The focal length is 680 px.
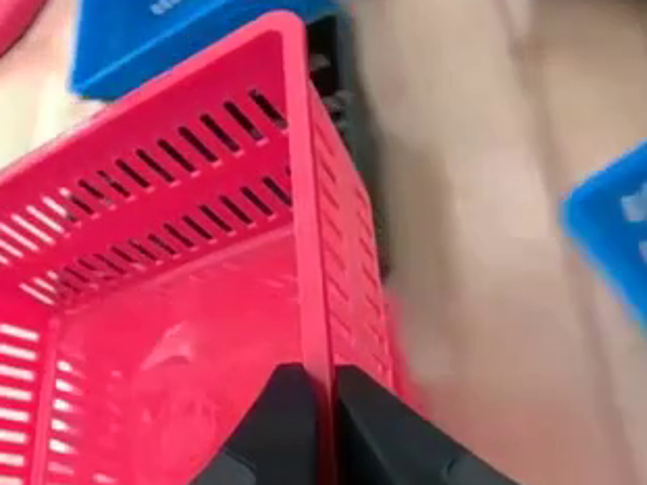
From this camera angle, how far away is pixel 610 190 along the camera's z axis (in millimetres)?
204

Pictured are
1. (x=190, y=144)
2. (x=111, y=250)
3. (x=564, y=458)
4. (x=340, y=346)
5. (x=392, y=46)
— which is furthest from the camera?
(x=392, y=46)

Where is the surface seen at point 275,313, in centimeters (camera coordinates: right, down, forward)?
(-1.3, 1.9, 17.7)

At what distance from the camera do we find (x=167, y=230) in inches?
7.46

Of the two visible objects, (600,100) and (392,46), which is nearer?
(600,100)

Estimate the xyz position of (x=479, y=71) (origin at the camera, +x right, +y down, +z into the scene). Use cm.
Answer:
(7.0, -7.7, 31.9)

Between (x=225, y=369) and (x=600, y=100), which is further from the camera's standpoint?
(x=600, y=100)

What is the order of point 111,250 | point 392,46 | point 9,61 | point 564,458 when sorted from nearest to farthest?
point 111,250, point 564,458, point 392,46, point 9,61

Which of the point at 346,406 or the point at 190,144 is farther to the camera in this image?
the point at 190,144

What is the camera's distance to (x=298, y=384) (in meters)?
0.10

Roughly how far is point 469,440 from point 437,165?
0.400 ft

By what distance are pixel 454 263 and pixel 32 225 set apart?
0.546 ft

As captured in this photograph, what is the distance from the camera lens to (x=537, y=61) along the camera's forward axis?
306 mm

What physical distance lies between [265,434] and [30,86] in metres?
0.53

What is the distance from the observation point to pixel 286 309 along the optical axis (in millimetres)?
176

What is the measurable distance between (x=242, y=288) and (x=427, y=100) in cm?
17.5

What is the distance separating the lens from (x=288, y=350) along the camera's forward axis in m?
0.17

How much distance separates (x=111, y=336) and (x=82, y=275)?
0.069 ft

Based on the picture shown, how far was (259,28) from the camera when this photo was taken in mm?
144

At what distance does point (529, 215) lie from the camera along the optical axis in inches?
10.82

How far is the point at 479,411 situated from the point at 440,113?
0.14 metres

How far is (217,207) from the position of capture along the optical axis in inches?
7.18

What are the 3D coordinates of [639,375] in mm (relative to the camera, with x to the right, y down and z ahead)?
(104, 44, 230)
